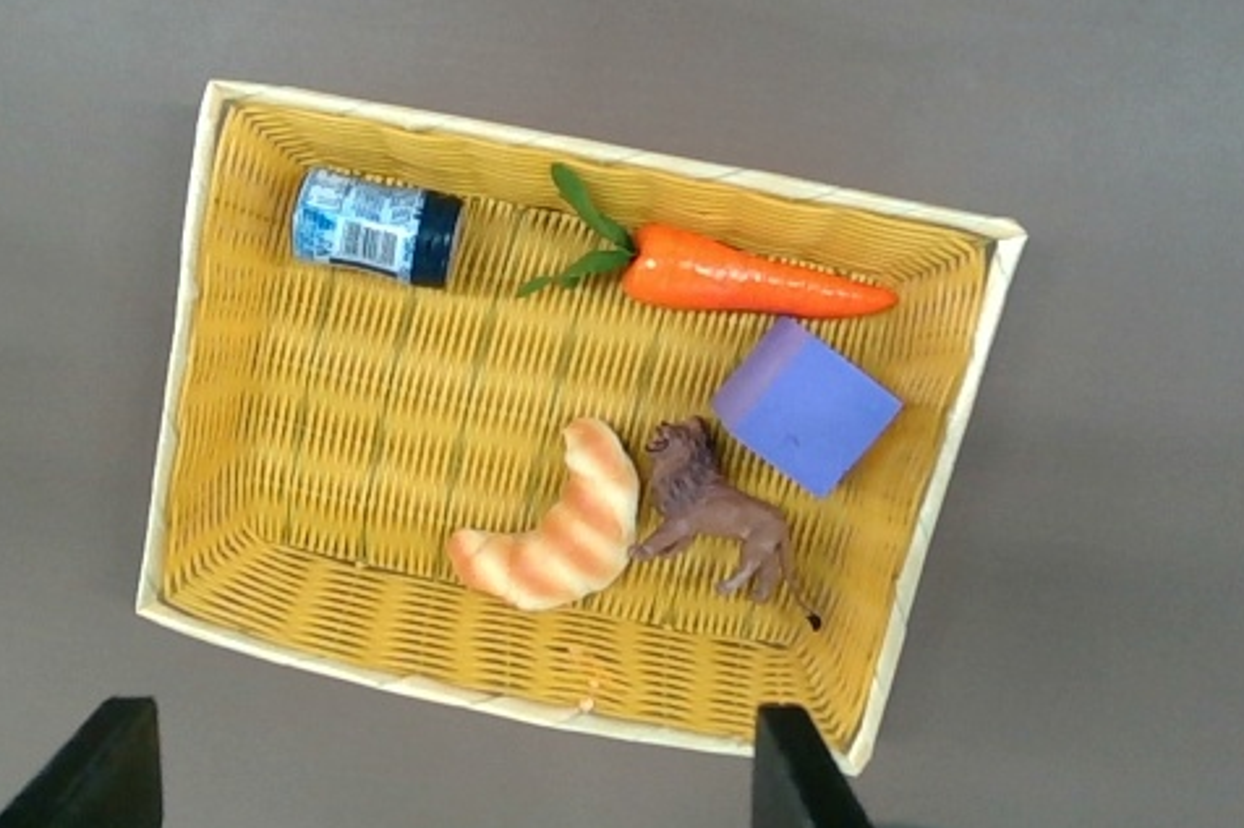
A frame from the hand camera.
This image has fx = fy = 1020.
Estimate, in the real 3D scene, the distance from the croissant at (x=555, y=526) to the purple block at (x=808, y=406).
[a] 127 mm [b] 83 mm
[a] 127 mm
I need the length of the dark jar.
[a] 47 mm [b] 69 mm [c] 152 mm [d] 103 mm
[b] 69 mm
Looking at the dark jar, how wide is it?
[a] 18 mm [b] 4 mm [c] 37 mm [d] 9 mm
[c] 37 mm
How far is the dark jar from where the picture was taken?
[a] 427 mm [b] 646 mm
[a] 427 mm
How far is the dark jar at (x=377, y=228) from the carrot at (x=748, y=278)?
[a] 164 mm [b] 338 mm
[a] 164 mm
